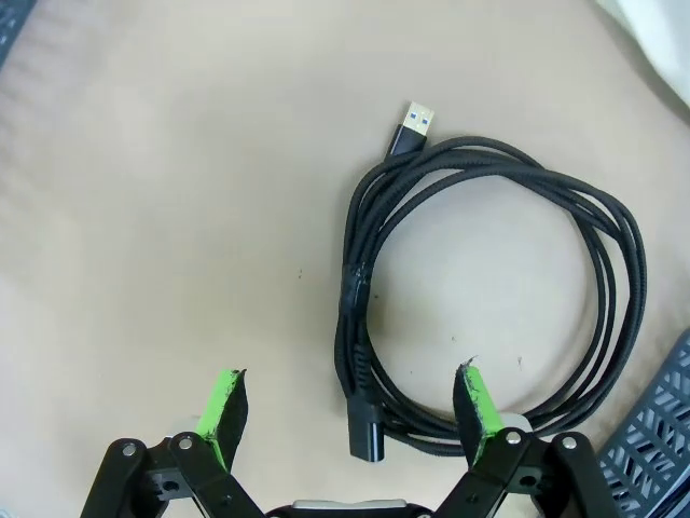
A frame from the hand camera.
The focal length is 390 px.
Less than 41 centimetres between the lens and pixel (272, 259)? Yes or no? -> Yes
which of pixel (322, 140) and pixel (630, 411) does the camera see from farther away
Tell me briefly. -> Pixel (630, 411), by depth.
Estimate depth: pixel (164, 468). Answer in a sentence. -> I'd estimate 8.3 centimetres.
Please tell me the depth of pixel (261, 260) as seen from the camera. Tell me briefly. -> Roughly 18.0 centimetres from the viewpoint.
Quick one: depth of pixel (105, 400)? Tell me briefly. -> Maybe 19.3 centimetres.
depth from camera for pixel (314, 229)
Tell me briefly. -> Around 17.8 centimetres.
